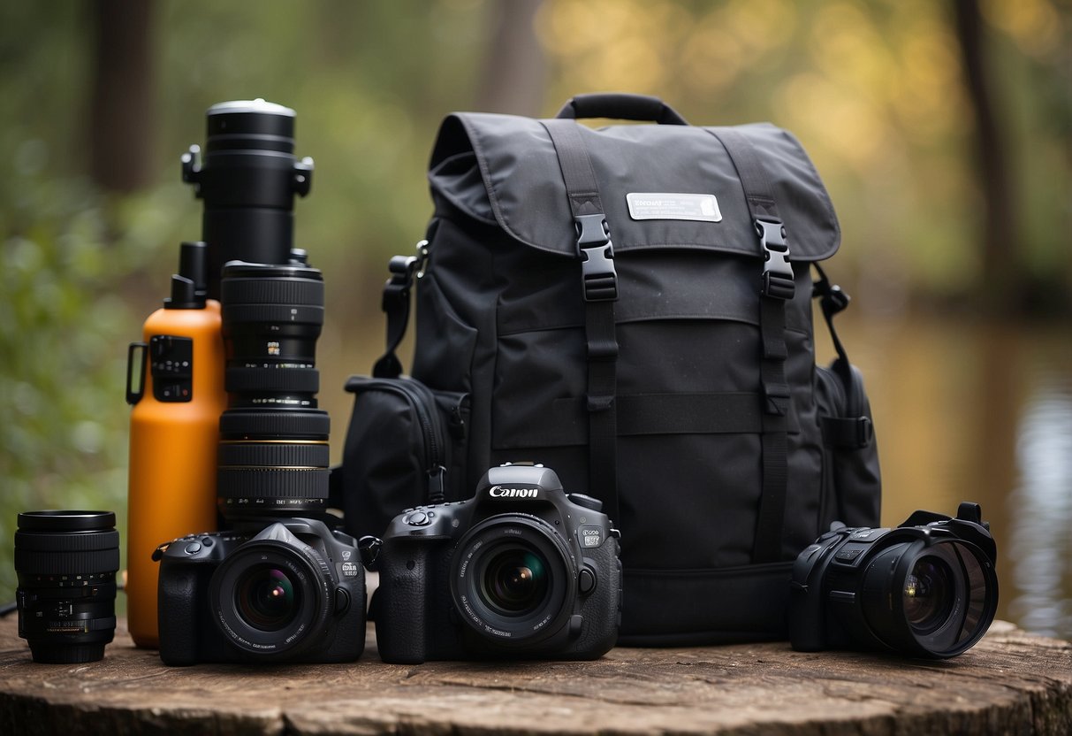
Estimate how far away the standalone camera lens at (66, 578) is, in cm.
179.8
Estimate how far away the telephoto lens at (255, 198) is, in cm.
191.3
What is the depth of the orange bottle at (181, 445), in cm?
186.6
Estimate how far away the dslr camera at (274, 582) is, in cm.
177.8
